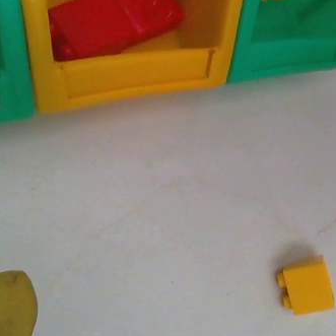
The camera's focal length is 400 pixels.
What translation of the gripper, in its own frame, lands the fingertips on the orange bin near 135,72 in millimeters? Answer in a sentence. -> For the tool tip to get to the orange bin near 135,72, move it 55 mm to the left, 9 mm up and 154 mm forward.
distance gripper fingertips→the small yellow lego near 307,286 in millimeters? Answer in a sentence. -> The gap between the jaw tips and the small yellow lego near 307,286 is about 202 mm.
